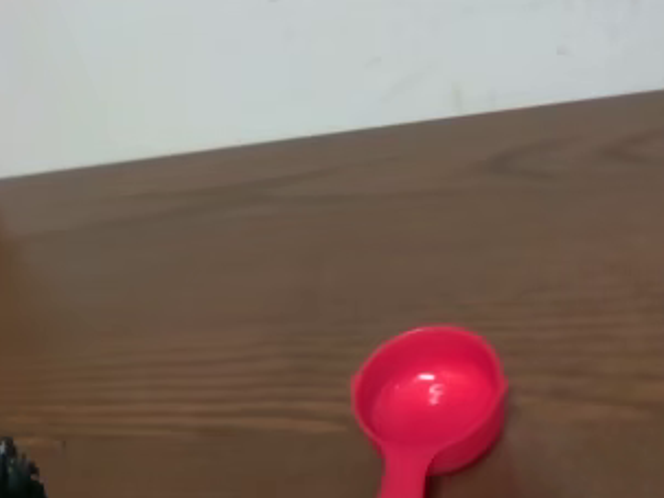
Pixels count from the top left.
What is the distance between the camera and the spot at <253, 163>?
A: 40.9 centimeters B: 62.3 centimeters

B

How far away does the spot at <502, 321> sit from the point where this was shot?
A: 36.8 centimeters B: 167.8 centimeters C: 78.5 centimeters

A

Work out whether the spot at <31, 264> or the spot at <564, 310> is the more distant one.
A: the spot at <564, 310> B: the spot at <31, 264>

B

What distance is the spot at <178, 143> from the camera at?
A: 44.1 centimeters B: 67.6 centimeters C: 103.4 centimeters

B

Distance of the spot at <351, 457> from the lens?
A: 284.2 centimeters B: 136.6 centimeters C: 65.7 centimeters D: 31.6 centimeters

D

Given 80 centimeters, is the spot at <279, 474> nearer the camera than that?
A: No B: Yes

B

